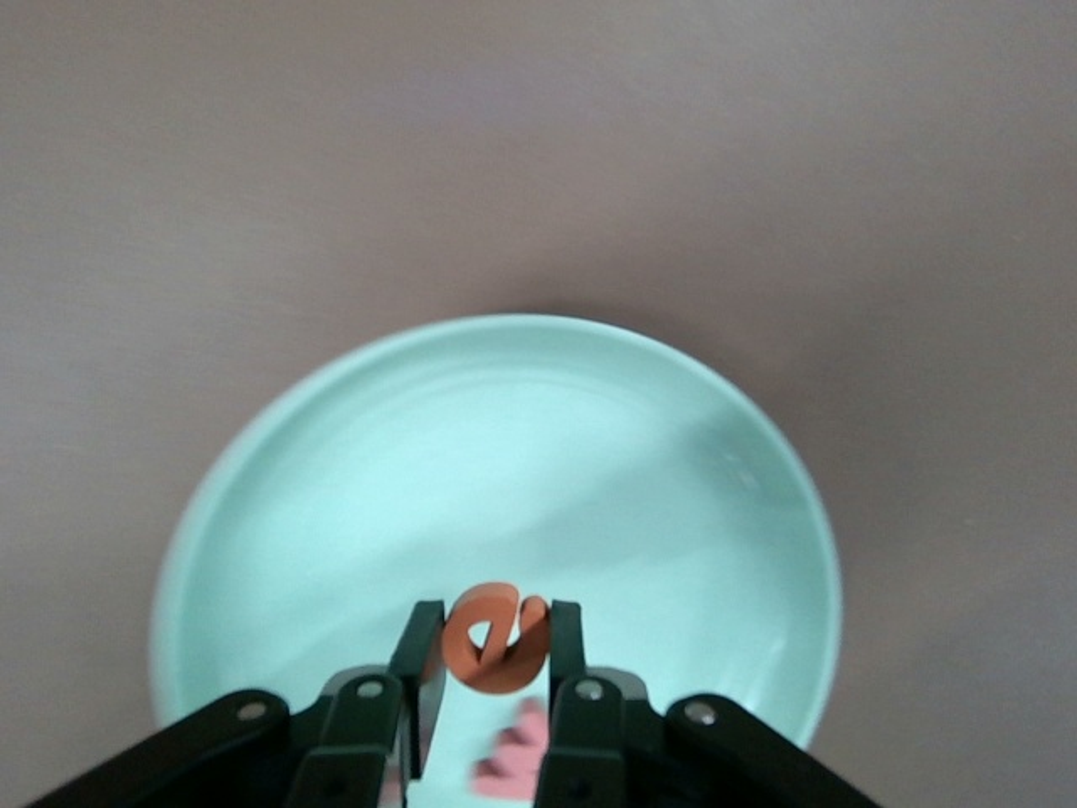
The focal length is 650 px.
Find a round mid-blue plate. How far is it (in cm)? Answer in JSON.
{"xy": [566, 458], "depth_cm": 19.9}
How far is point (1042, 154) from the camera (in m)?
0.211
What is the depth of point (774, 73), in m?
0.196
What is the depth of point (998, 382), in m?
0.221
